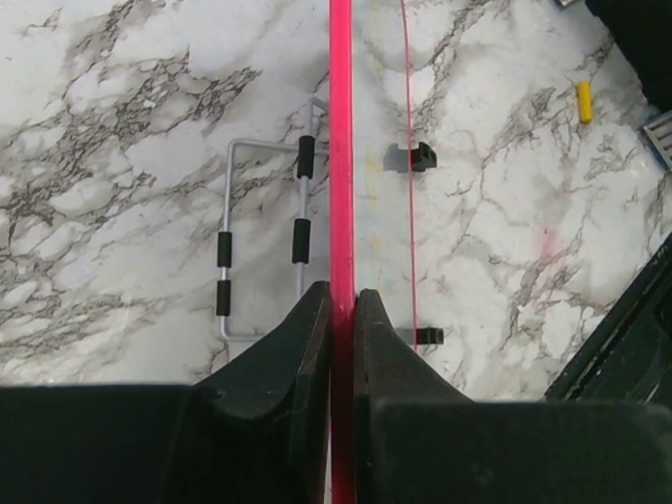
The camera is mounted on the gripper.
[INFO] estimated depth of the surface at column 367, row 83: 0.45 meters
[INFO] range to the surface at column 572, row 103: 0.53 meters
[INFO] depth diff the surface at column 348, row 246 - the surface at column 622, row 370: -0.37 meters
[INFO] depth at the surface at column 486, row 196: 0.48 meters
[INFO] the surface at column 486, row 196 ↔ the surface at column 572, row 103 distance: 0.16 meters
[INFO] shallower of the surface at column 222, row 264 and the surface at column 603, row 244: The surface at column 222, row 264
